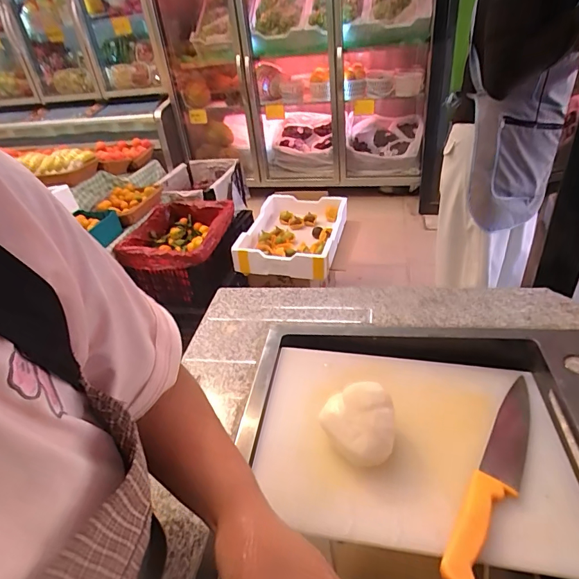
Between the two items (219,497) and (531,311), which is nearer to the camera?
(219,497)

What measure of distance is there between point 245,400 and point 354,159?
207.0cm

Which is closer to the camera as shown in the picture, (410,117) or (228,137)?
(410,117)

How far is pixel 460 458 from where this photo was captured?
47.6cm

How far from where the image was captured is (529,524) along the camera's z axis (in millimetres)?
424

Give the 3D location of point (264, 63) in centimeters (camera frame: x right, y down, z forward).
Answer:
(-12.8, -113.9, 209.2)

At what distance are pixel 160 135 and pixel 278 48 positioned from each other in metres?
0.847

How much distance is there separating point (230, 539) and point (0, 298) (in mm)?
224

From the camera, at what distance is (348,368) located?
2.033ft

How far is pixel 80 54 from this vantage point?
88.90 inches

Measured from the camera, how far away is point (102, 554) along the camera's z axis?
22.4 centimetres

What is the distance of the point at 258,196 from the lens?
99.94 inches

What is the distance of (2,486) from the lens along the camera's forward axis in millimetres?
189

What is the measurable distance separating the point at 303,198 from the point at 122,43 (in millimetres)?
1355

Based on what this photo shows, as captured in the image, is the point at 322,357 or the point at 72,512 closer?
the point at 72,512

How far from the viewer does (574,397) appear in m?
0.501

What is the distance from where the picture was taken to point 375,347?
0.648m

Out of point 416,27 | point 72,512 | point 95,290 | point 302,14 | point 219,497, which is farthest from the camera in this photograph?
point 302,14

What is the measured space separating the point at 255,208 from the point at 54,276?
2.281m

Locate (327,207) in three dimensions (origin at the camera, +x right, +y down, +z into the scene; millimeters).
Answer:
(169, -363, 1837)

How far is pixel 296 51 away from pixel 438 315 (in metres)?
1.629

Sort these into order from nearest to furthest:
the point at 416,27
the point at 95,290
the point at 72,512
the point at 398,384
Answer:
the point at 72,512
the point at 95,290
the point at 398,384
the point at 416,27

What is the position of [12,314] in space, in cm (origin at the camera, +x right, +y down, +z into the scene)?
(-14.1, 1.3, 21.1)
